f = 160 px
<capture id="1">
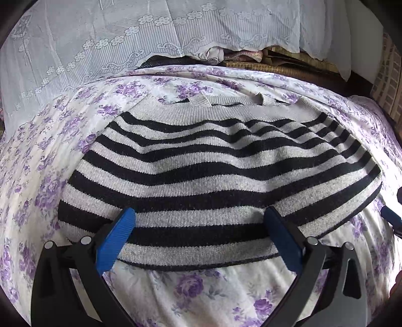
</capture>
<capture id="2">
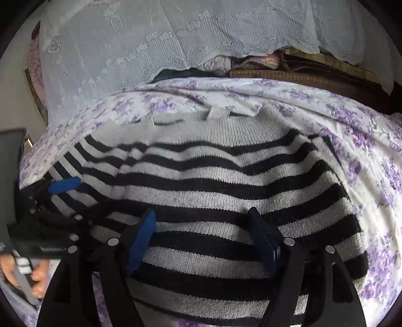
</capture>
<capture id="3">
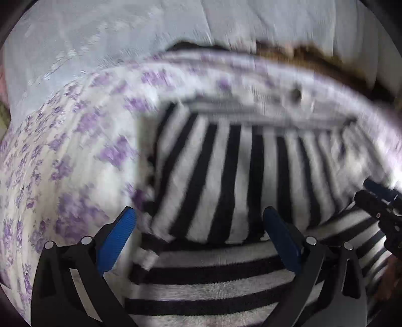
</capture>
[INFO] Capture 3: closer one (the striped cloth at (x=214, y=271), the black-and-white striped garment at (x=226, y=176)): the striped cloth
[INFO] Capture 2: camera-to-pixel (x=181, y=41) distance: 0.397 m
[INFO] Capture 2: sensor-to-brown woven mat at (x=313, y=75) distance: 0.328 m
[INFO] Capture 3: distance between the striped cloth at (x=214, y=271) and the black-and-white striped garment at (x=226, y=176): 0.083 m
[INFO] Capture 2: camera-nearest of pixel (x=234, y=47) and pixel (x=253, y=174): pixel (x=253, y=174)
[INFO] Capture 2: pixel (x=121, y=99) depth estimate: 0.405 m
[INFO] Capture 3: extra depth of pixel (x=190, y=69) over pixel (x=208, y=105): 0.071 m
